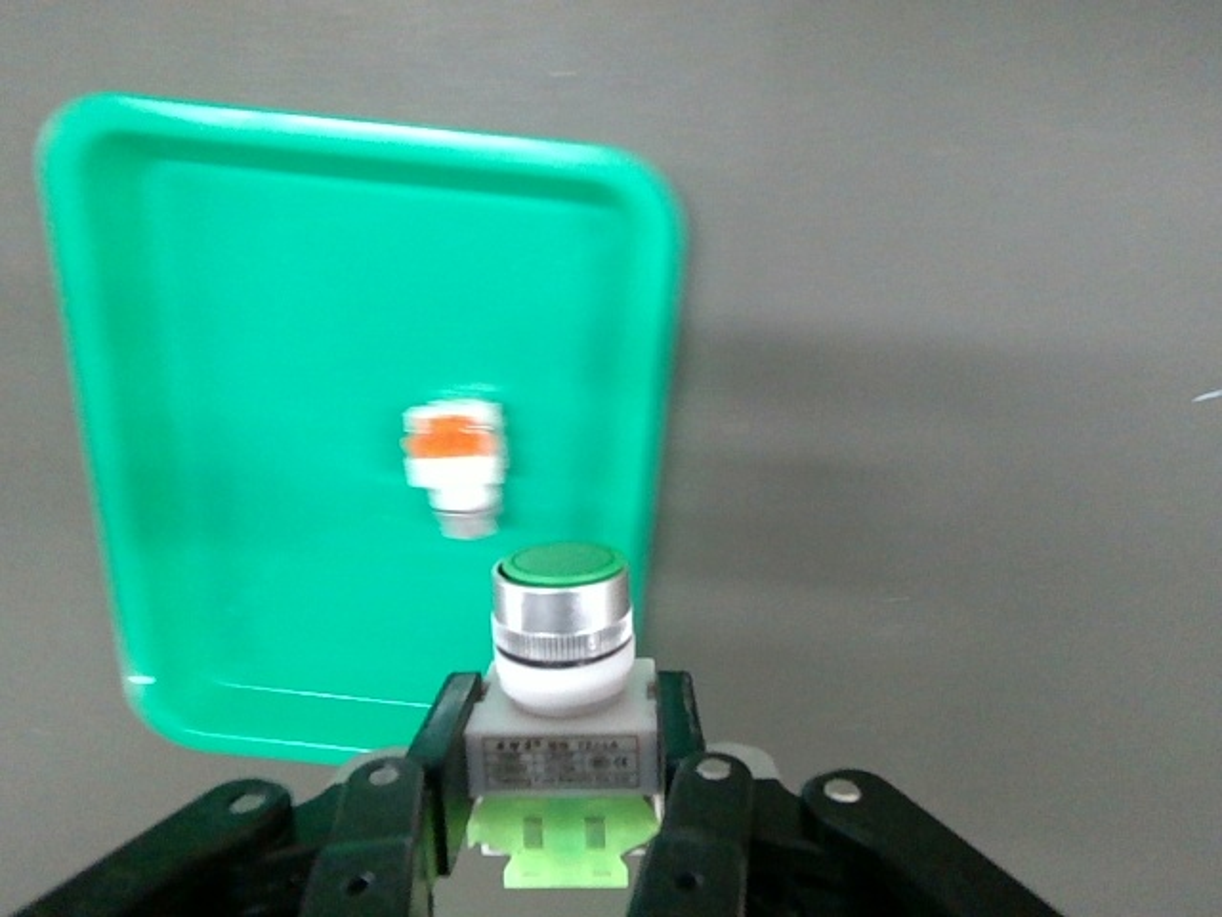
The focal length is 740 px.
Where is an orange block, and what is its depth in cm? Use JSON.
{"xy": [451, 447], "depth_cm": 33.8}
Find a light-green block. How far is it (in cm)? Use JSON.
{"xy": [564, 841], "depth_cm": 14.1}
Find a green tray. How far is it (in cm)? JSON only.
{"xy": [230, 287], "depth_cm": 34.1}
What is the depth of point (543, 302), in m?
0.341
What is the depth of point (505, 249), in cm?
33.2
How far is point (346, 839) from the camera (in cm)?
9.6
